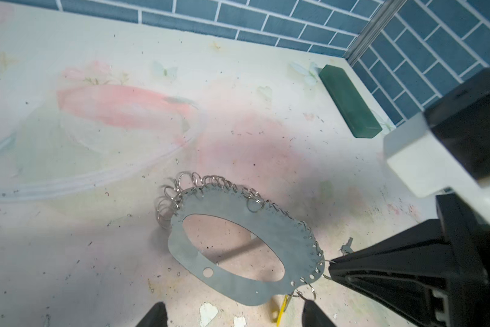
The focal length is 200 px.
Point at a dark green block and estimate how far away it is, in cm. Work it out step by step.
Pixel: (350, 101)
Edges: (326, 65), (371, 137)
Span in the image = sqrt((371 - 326)^2 + (137 - 65)^2) = 85 px
True span: about 20.1 cm
Depth = focal length * true span / span in the image = 200 * 20.1 / 85 = 47.3 cm
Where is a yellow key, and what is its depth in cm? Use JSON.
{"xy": [281, 311], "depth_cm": 23.0}
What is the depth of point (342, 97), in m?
0.478
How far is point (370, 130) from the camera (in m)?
0.447
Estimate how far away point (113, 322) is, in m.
0.180
